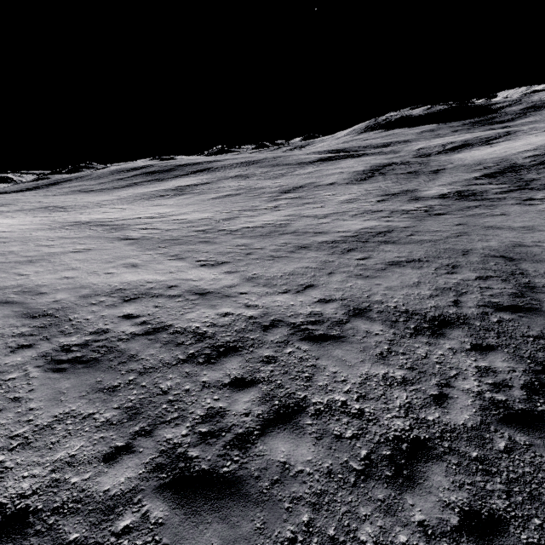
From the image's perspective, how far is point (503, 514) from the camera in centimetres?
373

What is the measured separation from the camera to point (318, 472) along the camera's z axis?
4.18 meters

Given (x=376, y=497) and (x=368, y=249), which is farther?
(x=368, y=249)

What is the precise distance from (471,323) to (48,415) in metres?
9.91

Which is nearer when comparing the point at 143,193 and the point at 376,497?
the point at 376,497

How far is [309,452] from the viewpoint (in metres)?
4.43

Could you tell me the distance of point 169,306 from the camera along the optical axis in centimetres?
843

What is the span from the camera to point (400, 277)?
1003 cm

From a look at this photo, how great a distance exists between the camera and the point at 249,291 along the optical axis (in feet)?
30.9

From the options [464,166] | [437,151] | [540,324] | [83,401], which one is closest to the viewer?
[83,401]

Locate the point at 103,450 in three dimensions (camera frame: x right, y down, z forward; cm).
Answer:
(-275, 288, 443)

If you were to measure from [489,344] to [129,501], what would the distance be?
8.07 meters

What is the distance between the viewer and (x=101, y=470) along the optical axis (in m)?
4.14

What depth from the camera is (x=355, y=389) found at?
5574mm

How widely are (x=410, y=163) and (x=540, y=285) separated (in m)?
34.3

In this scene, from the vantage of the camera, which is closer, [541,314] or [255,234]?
[541,314]

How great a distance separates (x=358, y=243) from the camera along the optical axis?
43.7ft

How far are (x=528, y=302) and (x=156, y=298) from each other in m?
11.5

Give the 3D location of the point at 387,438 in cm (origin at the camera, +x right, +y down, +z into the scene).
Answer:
(196, 283, 462)

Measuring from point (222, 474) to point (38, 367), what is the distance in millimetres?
4785

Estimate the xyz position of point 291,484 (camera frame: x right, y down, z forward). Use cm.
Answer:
(28, 314, 404)

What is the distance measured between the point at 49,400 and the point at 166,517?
3303 millimetres

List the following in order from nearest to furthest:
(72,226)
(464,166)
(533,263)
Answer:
(533,263)
(72,226)
(464,166)
